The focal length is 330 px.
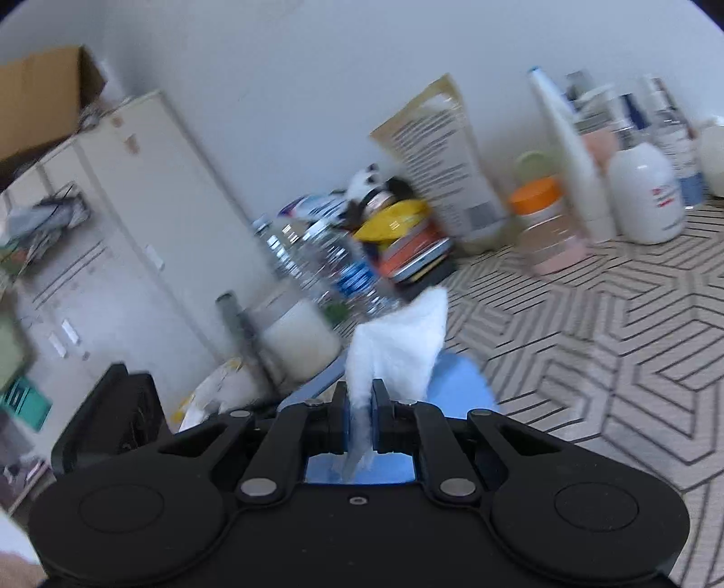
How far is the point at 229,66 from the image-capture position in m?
0.639

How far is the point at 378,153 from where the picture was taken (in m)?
0.584

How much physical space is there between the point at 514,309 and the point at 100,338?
40.34 inches

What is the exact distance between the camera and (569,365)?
0.603 ft

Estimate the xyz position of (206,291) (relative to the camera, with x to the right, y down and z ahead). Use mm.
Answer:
(-479, -72, 1000)

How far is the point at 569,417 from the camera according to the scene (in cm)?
15.4

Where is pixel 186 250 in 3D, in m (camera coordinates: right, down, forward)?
(-0.540, -0.204, 0.962)

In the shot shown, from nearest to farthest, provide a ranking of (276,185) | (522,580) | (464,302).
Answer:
(522,580)
(464,302)
(276,185)

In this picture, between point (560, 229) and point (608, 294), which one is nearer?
point (608, 294)

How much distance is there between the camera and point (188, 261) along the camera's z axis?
963 mm

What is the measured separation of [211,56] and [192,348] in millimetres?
870

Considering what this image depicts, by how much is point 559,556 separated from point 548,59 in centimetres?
46.8

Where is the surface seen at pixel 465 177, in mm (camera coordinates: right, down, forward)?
(124, -157, 350)

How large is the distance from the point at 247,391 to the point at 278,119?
0.612 meters

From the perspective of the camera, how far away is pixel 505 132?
386 millimetres

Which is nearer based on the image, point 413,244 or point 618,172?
point 618,172

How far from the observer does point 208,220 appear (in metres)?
1.007

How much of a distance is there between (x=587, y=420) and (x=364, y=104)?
1.945ft

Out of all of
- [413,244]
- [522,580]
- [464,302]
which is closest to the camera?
[522,580]

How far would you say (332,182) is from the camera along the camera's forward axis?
2.337ft

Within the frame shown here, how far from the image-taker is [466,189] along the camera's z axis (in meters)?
0.359

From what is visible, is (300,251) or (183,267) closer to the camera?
(300,251)

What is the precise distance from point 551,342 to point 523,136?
0.316 m
